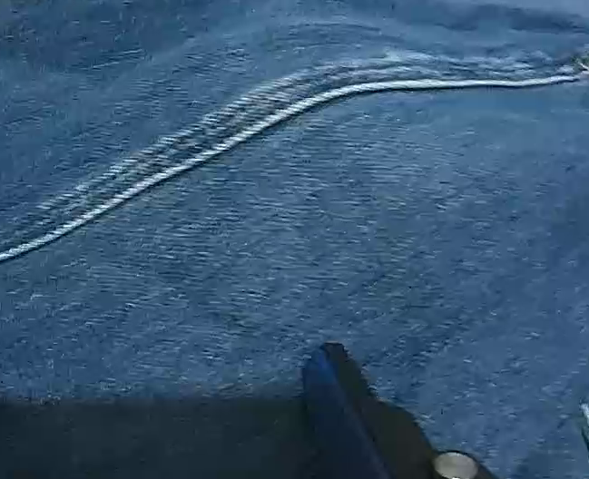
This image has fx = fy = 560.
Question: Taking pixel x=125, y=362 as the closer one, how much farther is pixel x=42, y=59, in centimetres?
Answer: Roughly 2 centimetres.

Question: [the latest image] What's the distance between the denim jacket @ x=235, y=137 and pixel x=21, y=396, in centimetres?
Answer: Roughly 8 centimetres.

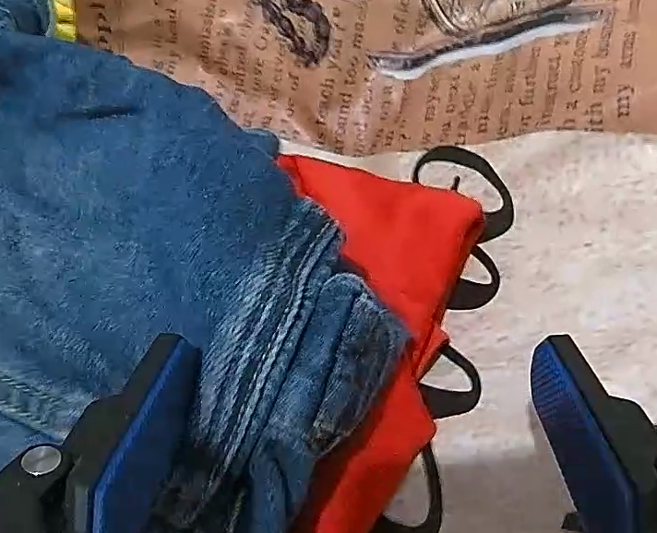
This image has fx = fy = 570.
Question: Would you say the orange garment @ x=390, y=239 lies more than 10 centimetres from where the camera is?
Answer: Yep.

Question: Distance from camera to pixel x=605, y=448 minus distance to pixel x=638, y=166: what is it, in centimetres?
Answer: Roughly -9 centimetres.

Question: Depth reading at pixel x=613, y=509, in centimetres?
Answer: Roughly 7 centimetres.

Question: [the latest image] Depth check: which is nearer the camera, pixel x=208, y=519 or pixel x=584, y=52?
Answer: Pixel x=208, y=519.

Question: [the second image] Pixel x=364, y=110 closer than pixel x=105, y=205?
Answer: Nope.

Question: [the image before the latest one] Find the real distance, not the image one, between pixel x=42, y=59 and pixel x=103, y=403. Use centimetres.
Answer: Roughly 9 centimetres.

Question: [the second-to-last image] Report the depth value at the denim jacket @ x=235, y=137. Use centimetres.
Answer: Roughly 13 centimetres.

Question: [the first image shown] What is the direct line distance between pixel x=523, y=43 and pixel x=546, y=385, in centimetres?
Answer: Roughly 13 centimetres.

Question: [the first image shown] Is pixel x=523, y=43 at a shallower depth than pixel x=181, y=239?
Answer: Nope.

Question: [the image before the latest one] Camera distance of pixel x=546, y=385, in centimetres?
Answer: Roughly 12 centimetres.

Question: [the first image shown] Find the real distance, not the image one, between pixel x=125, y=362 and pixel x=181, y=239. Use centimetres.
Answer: Roughly 3 centimetres.

